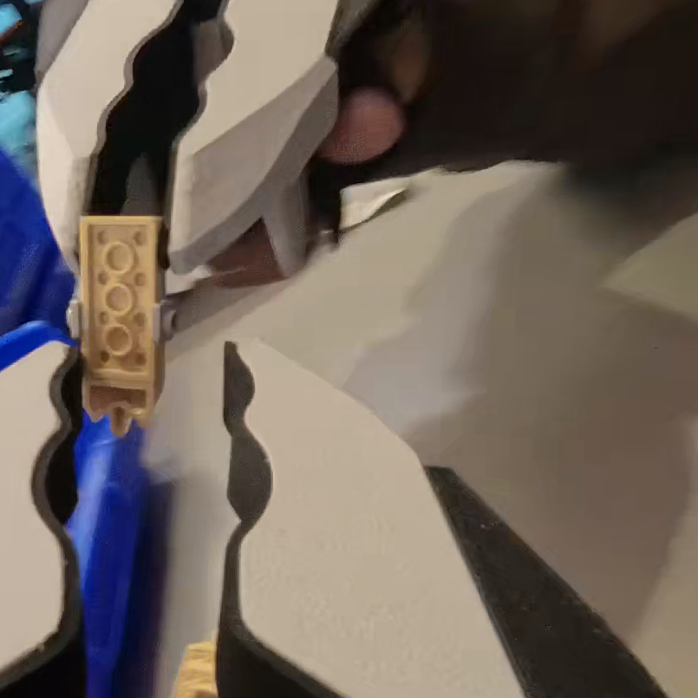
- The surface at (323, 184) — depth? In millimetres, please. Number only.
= 204
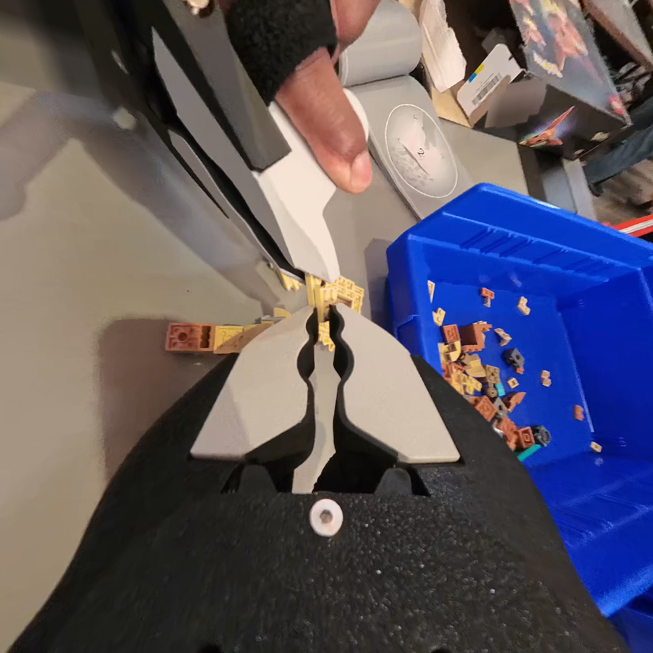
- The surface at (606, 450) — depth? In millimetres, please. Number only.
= 302
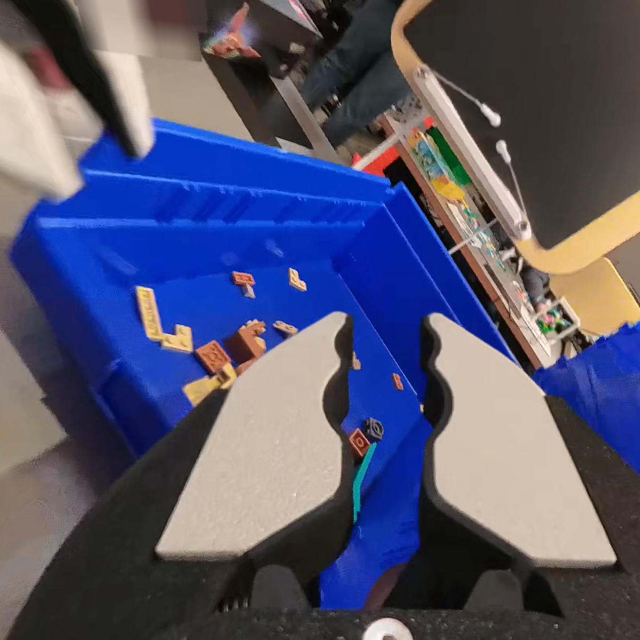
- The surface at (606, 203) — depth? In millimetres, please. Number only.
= 425
